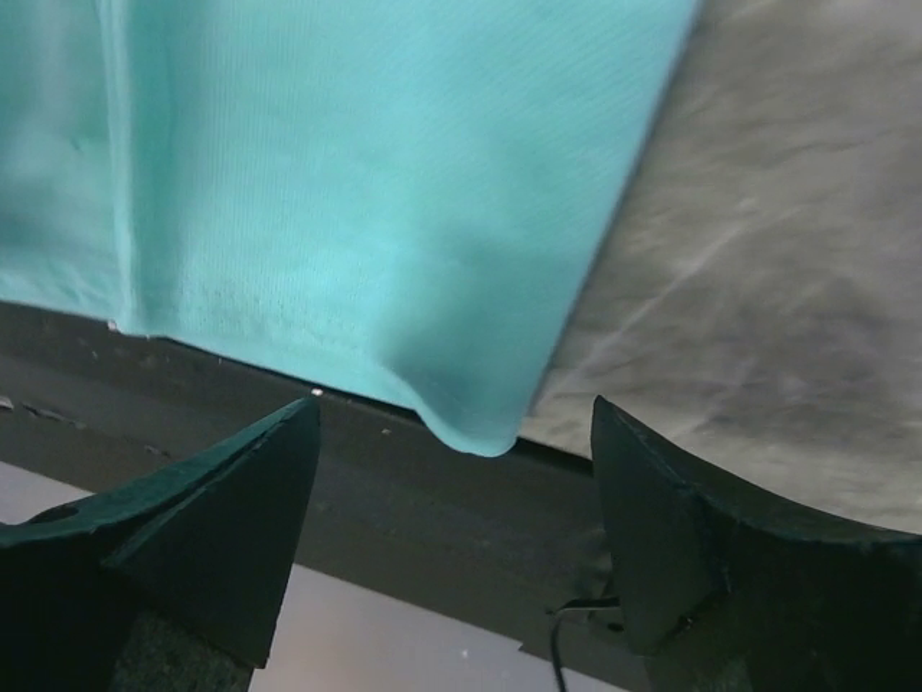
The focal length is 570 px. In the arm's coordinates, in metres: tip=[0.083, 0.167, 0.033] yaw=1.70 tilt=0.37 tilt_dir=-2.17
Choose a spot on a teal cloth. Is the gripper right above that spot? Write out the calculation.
Teal cloth: at (353, 195)
Where the gripper would land: (475, 363)
Gap right in the picture ≈ -0.033 m
Gap up in the picture ≈ 0.048 m
Picture right, in the arm's axes = (cos(yaw), sin(yaw)) = (cos(1.70), sin(1.70)) = (-0.129, 0.992)
Picture up, in the arm's axes = (-sin(yaw), cos(yaw)) = (-0.992, -0.129)
Move = gap right * picture right + gap up * picture up = -0.033 * (-0.129, 0.992) + 0.048 * (-0.992, -0.129) = (-0.043, -0.039) m
Goal = tip + move = (0.083, 0.167) + (-0.043, -0.039) = (0.040, 0.128) m
Distance to move = sqrt((-0.043)^2 + (-0.039)^2) = 0.058 m
Lined up (within 0.02 m)? 0.058 >= 0.02, so no
